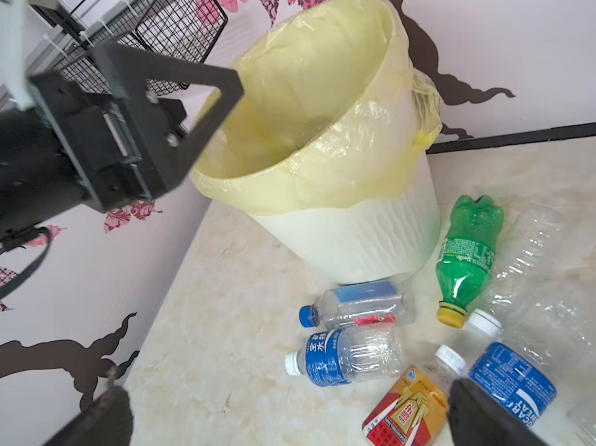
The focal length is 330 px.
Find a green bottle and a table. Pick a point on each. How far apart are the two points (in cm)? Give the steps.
Green bottle: pixel (467, 248), depth ≈ 40.1 cm
Table: pixel (240, 439), depth ≈ 48.8 cm
Difference in the image plane ≈ 40.2 cm
Depth difference = 48.8 - 40.1 = 8.7 cm
Distance = √(difference in the image plane² + depth difference²) = √(40.2² + 8.7²) = 41.1 cm
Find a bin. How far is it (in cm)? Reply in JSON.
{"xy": [366, 238], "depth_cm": 38.3}
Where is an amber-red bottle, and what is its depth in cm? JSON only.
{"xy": [404, 420], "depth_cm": 34.4}
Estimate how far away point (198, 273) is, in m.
0.75
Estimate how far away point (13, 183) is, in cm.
15.6
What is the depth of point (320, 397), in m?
0.46
